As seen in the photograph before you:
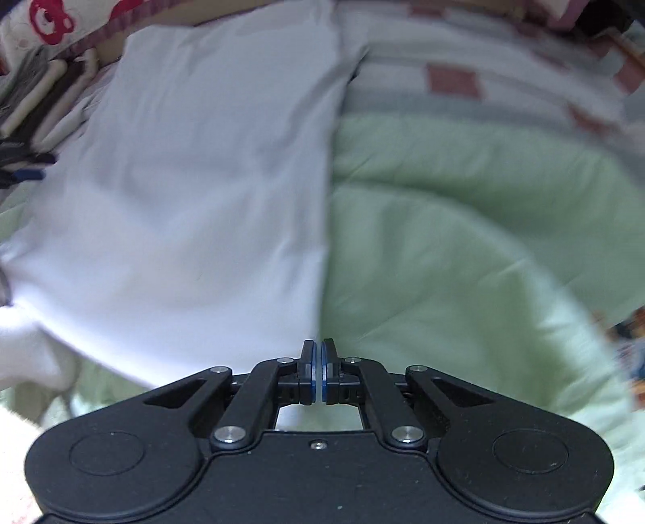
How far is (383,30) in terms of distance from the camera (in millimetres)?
347

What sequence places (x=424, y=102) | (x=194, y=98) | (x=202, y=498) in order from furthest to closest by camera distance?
(x=194, y=98)
(x=424, y=102)
(x=202, y=498)

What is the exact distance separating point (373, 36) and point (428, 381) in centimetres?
47.8

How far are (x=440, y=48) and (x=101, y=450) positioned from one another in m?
0.513

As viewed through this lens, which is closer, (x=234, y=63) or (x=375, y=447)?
(x=375, y=447)

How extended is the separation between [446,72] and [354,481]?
42.6 cm

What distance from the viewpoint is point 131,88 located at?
0.385 metres

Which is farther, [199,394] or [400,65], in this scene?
[400,65]

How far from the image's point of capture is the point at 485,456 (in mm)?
46

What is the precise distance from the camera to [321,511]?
0.038 meters

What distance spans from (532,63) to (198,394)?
0.569 m

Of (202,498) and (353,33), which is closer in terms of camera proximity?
(202,498)

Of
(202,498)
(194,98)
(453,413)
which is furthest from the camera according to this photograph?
(194,98)

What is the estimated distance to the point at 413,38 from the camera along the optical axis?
0.331 metres

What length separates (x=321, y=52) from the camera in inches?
12.74

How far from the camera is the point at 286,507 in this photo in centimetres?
3.9

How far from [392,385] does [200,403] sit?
2.00 inches

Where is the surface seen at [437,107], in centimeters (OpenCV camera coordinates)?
(13.0, -19.2, 27.8)

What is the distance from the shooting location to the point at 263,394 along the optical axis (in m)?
0.073

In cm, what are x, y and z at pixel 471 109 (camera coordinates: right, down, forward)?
(17.2, -19.5, 27.2)

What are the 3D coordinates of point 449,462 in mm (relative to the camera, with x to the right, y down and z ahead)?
(25, 35, 46)

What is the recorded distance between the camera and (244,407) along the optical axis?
6.7cm

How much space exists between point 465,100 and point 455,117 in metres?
0.039
